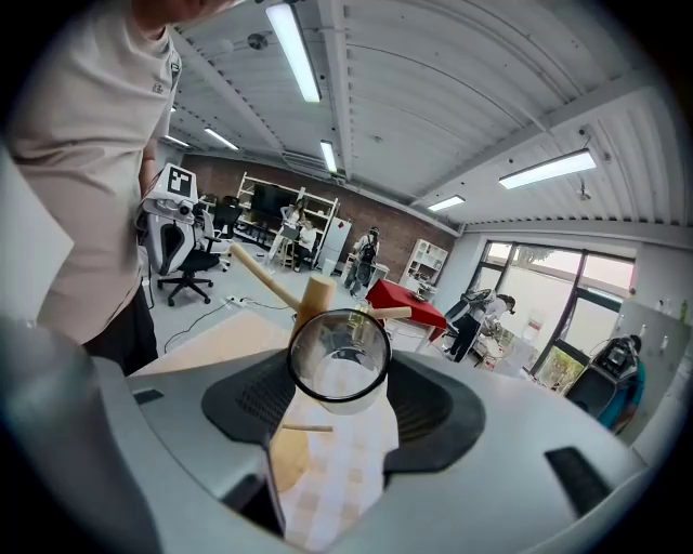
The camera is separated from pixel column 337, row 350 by 0.10 m.
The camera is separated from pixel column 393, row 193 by 4.34 m.
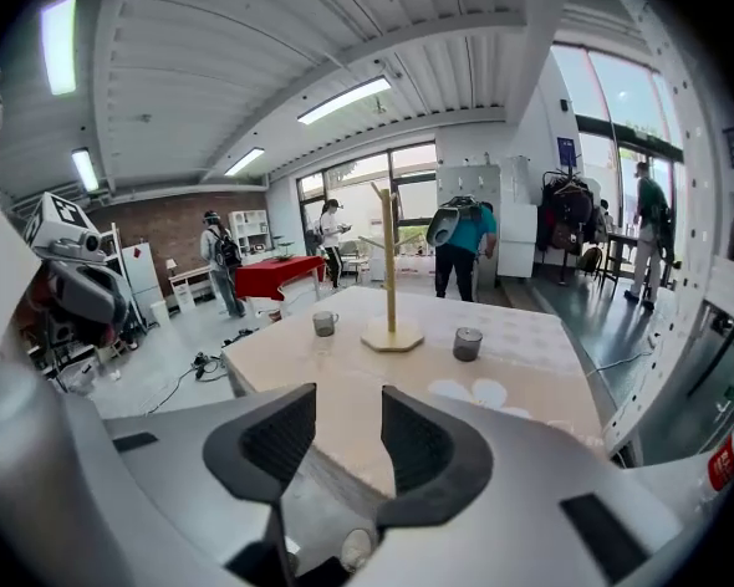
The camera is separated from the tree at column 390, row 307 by 0.44 m.
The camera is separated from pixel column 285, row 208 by 4.50 m.
